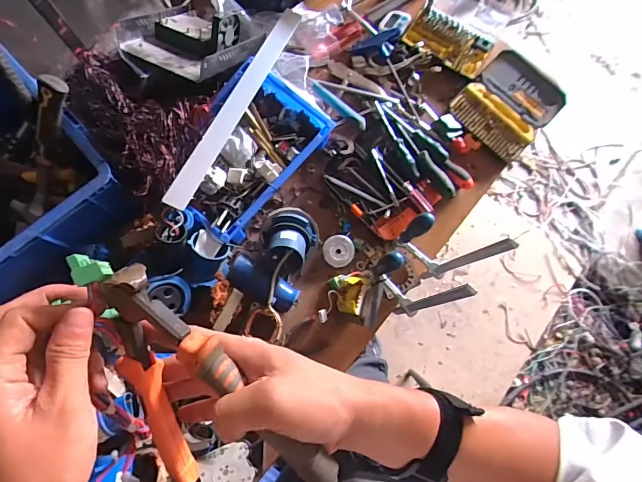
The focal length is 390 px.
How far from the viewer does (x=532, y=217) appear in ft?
5.377

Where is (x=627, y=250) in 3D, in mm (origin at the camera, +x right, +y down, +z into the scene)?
(1272, 40, 1622)

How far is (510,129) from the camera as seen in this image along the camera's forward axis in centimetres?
84.8

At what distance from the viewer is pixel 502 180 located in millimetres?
1749

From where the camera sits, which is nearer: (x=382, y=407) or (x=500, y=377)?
(x=382, y=407)

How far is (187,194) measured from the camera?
24.82 inches

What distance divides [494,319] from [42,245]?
1463 millimetres

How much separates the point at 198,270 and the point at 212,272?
0.083ft

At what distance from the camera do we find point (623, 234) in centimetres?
162.2

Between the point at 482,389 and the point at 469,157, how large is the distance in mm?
984

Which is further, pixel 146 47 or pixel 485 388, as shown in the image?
pixel 485 388

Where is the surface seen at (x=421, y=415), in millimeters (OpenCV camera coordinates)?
(69, 120, 268)

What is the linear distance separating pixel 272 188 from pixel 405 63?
0.438 metres

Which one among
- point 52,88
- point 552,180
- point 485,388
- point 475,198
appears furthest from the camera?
point 552,180

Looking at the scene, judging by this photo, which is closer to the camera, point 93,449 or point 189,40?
point 93,449

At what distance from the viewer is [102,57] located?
745mm

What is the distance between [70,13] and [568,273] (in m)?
1.926

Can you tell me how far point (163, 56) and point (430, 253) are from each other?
64.6 centimetres

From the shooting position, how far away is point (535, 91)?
2.854ft

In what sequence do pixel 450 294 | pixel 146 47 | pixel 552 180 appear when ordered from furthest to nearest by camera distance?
pixel 552 180, pixel 146 47, pixel 450 294

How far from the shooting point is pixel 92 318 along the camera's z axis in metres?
0.234

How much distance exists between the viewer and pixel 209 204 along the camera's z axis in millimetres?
730

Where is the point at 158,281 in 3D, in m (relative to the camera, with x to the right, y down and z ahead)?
(-0.274, 0.068, 0.657)
